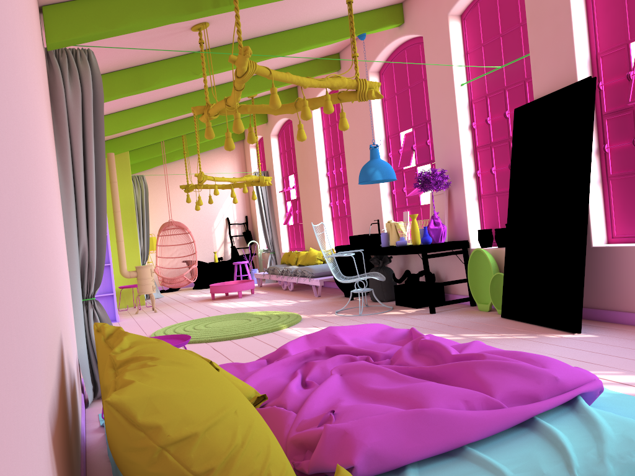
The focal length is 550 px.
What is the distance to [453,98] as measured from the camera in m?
6.78

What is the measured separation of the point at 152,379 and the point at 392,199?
24.6 ft

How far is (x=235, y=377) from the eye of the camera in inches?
97.2

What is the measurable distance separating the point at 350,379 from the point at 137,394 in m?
1.39

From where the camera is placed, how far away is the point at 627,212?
5.03 m

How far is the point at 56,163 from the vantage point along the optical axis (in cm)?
400

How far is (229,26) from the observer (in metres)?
5.98

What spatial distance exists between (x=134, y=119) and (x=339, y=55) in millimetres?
3627

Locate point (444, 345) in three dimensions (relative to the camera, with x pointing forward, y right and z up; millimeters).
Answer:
(2706, 627, -498)

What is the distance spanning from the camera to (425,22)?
282 inches

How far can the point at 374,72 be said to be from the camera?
8657 millimetres

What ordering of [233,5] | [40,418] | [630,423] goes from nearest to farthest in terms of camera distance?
[40,418]
[630,423]
[233,5]

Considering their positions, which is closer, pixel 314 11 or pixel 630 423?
pixel 630 423

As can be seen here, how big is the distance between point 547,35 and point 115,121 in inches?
229

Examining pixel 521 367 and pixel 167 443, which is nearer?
pixel 167 443

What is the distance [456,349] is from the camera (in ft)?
9.77

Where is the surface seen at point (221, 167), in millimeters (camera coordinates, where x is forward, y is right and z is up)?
(14935, -2602, 2101)

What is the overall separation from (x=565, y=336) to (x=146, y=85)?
503cm

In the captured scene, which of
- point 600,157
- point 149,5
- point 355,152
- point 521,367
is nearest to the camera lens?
point 521,367

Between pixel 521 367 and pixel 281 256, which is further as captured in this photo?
pixel 281 256

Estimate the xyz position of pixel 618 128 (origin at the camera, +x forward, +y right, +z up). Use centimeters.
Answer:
(502, 275, 106)

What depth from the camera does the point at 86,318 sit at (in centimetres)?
429

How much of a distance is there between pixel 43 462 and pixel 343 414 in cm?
119
